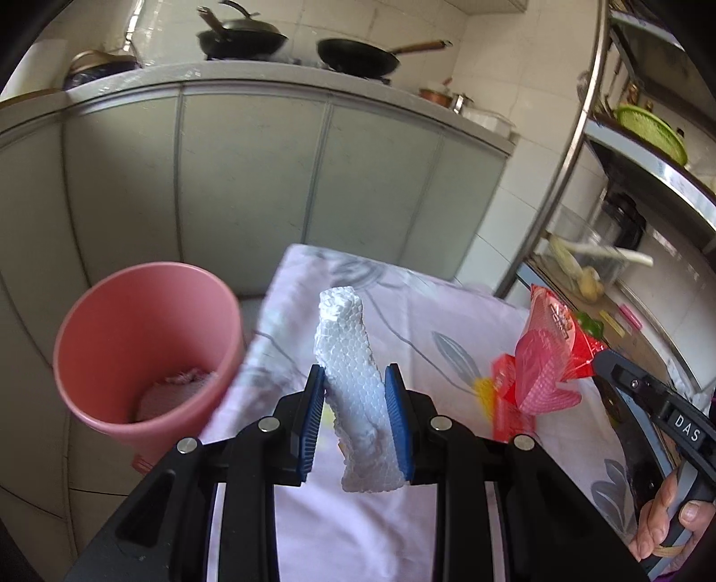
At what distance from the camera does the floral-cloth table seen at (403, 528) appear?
roughly 151 mm

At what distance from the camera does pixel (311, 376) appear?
roughly 110 mm

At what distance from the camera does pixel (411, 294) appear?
roughly 372 mm

